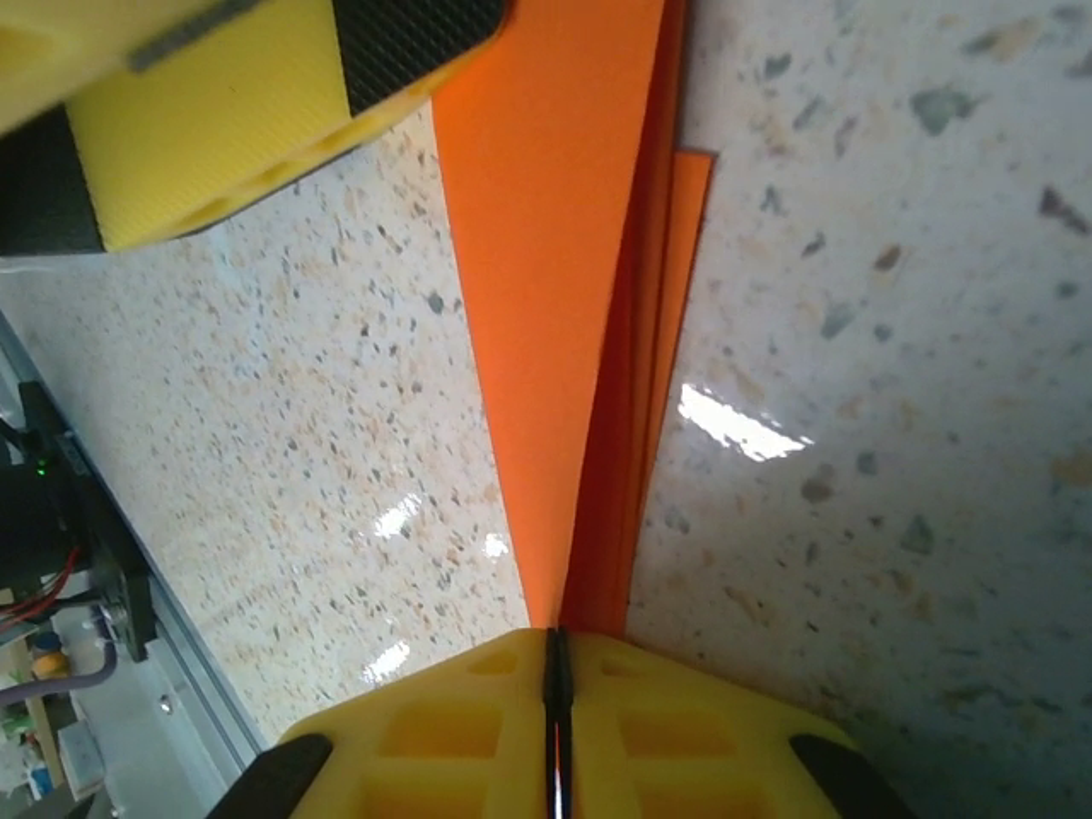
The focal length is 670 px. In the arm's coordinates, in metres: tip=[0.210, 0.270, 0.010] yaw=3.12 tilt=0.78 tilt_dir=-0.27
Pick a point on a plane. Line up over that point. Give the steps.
Plane: pixel (555, 256)
Spot straight below the gripper: (585, 646)
Gap right in the picture ~ -0.003 m
Gap up in the picture ~ 0.055 m
Picture right, in the arm's axes = (cos(yaw), sin(yaw)) = (cos(3.12), sin(3.12)) = (-1.000, 0.022)
Picture up, in the arm's axes = (-sin(yaw), cos(yaw)) = (-0.022, -1.000)
Move = gap right * picture right + gap up * picture up = -0.003 * (-1.000, 0.022) + 0.055 * (-0.022, -1.000) = (0.002, -0.055) m
Goal = tip + move = (0.210, 0.270) + (0.002, -0.055) = (0.212, 0.215) m
Distance to move = sqrt(0.002**2 + (-0.055)**2) = 0.055 m
Lined up to begin with (within 0.02 m)? 0.055 >= 0.02, so no
